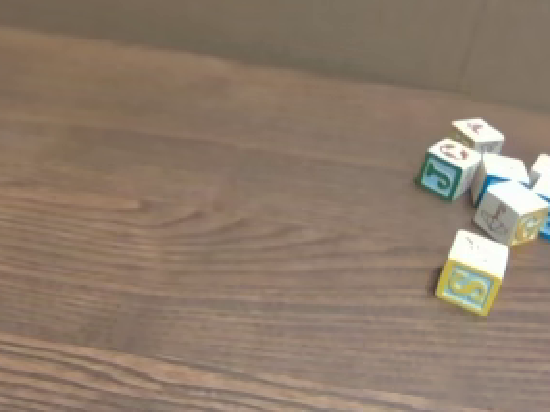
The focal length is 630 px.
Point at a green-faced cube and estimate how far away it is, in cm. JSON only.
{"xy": [447, 170], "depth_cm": 43.7}
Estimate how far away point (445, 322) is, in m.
0.340
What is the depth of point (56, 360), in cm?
29.1
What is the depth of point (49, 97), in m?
0.507
